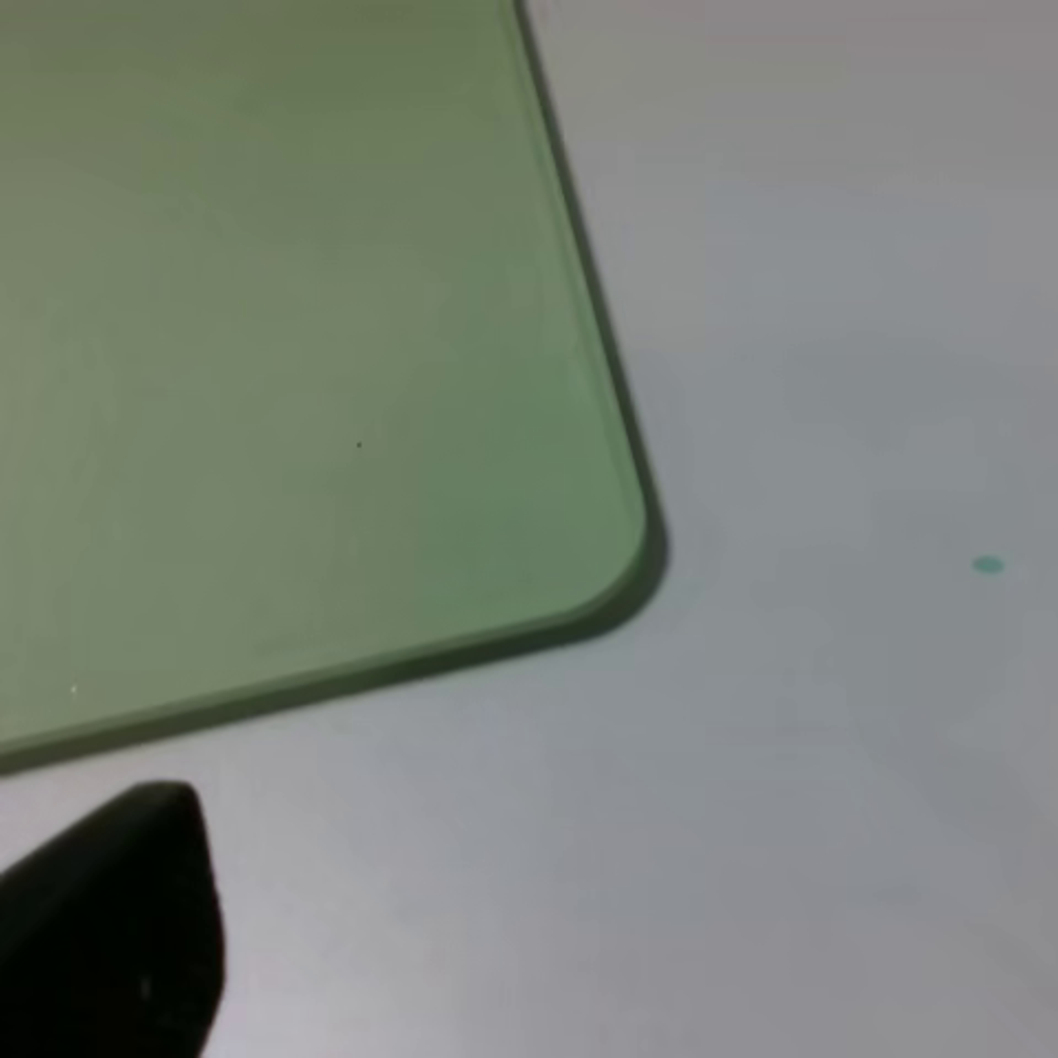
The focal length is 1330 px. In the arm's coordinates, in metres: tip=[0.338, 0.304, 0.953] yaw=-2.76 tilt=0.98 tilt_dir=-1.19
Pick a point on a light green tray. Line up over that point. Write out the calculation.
Light green tray: pixel (267, 331)
Where the gripper would land: below the picture
Offset right in the picture ≈ -0.158 m
Offset up in the picture ≈ 0.274 m
Picture right, in the arm's axes = (cos(yaw), sin(yaw)) = (cos(-2.76), sin(-2.76)) = (-0.928, -0.372)
Picture up, in the arm's axes = (-sin(yaw), cos(yaw)) = (0.372, -0.928)
Move = offset right × picture right + offset up × picture up = -0.158 × (-0.928, -0.372) + 0.274 × (0.372, -0.928) = (0.249, -0.195) m
Target = tip + move = (0.338, 0.304) + (0.249, -0.195) = (0.587, 0.109) m
Length of the move = √(0.249² + (-0.195)²) = 0.316 m
Lined up to begin with (within 0.02 m)? 0.316 ≥ 0.02, so no
